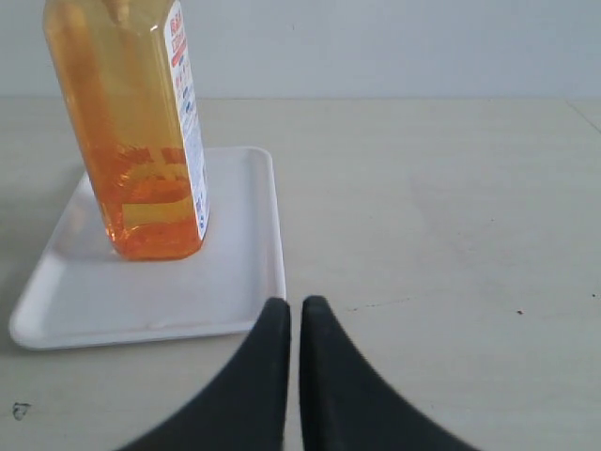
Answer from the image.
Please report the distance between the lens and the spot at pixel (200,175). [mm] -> approximately 392mm
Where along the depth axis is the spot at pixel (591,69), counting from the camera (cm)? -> approximately 63.2cm
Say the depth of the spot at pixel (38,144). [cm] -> approximately 56.2cm
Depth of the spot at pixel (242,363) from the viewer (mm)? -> approximately 84mm
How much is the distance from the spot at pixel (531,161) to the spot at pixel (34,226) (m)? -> approximately 0.514m
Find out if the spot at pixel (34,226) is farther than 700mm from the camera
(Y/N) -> N
